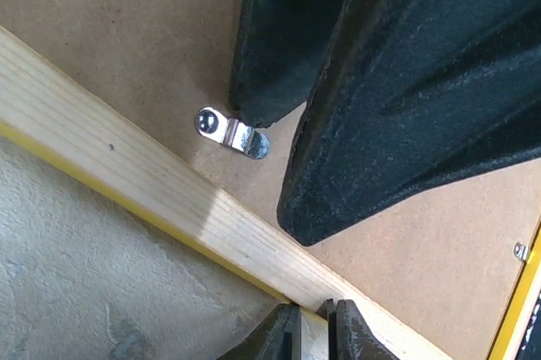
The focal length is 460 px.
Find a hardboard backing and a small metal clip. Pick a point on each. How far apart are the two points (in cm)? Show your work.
Hardboard backing: at (134, 32), depth ≈ 10.7 cm
Small metal clip: at (218, 128), depth ≈ 12.3 cm
Gap in the image plane ≈ 2.5 cm
Depth gap = 12.3 - 10.7 = 1.6 cm
Total distance = √(gap in the image plane² + depth gap²) = √(2.5² + 1.6²) = 3.0 cm
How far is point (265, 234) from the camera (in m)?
0.13
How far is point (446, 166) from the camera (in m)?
0.09
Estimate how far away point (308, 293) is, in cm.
14.0
